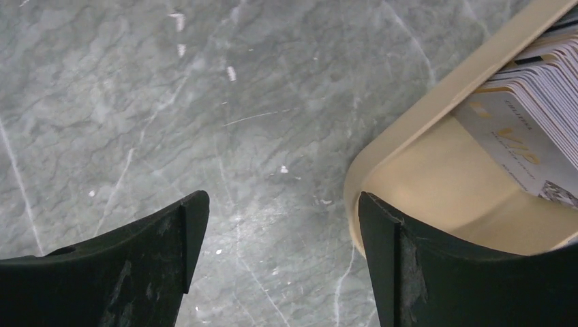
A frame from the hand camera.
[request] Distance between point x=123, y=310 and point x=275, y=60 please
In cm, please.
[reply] ~14.2 centimeters
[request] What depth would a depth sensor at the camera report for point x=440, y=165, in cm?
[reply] ~18.5 centimeters
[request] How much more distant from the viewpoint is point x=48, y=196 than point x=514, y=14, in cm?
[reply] ~4.4 centimeters
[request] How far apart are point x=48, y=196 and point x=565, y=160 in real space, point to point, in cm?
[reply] ~30.2 centimeters
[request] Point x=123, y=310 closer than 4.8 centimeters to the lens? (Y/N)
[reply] N
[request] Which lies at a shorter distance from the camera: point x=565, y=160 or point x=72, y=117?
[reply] Point x=565, y=160
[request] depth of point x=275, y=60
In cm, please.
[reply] ~17.3 centimeters
